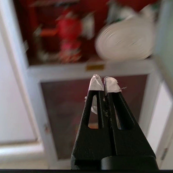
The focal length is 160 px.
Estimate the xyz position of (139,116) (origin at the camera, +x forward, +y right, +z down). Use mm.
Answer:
(934, 323, 185)

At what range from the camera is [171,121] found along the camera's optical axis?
0.763m

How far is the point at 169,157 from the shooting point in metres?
0.834

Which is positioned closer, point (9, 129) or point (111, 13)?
point (111, 13)

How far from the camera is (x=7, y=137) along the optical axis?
1.287 m

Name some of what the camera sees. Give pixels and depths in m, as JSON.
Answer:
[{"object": "cabinet", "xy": [91, 68], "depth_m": 0.743}, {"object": "hose", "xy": [125, 41], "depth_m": 0.712}]

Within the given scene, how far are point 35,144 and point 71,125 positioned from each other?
583 mm

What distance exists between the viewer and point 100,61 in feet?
2.427

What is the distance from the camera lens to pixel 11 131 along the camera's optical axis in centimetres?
125.2

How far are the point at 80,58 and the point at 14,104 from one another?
640mm

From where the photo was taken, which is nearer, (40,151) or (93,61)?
(93,61)

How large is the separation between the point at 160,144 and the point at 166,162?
121mm

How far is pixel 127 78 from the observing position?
30.70 inches

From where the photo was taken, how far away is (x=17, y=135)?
4.207 ft

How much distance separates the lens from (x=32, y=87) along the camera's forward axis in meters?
0.774

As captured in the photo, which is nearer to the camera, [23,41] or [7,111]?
[23,41]

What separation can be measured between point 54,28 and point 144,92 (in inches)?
22.37

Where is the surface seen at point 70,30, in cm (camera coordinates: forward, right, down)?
(67.7, -7.3, -24.6)
